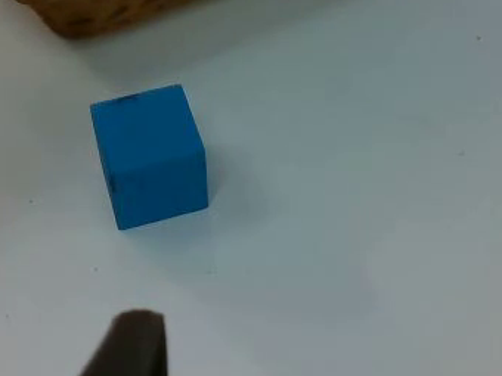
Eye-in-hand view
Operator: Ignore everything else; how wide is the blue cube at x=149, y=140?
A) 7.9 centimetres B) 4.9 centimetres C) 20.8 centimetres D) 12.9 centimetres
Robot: B)
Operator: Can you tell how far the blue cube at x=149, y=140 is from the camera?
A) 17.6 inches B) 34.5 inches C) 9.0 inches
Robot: A)
